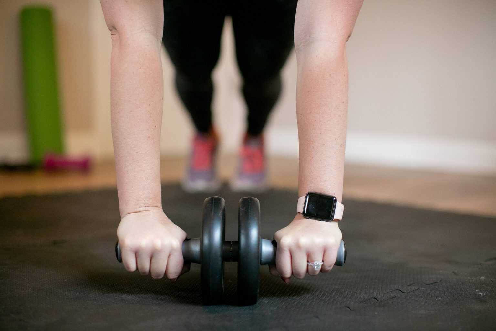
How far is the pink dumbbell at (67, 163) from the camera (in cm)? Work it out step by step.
Endpoints: (42, 162), (91, 163)
Physical size ≈ 23.0 cm
Apparent size = sqrt((91 - 42)^2 + (163 - 162)^2) = 49 px
Focal length ≈ 450 px
Distance from the camera = focal length * physical size / apparent size = 450 * 23.0 / 49 = 211.2 cm
